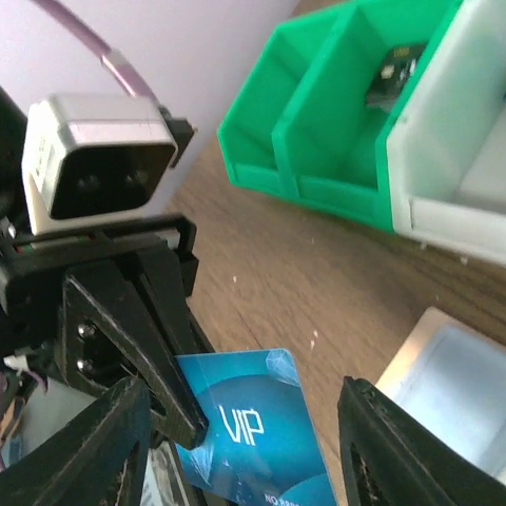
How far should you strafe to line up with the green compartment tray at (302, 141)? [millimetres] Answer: Maybe 51 mm to the right.
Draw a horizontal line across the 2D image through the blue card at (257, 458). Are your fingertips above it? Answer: Yes.
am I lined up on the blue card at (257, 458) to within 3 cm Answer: no
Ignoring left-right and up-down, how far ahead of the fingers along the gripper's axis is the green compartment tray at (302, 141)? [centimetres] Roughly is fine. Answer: 30 cm from the fingertips.
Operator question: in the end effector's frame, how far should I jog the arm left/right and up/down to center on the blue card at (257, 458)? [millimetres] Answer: You'd move 5 mm to the right and 48 mm down.
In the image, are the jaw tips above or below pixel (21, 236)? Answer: The jaw tips appear below pixel (21, 236) in the image.
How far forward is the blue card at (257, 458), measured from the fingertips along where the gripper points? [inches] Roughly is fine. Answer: Approximately 1 in.
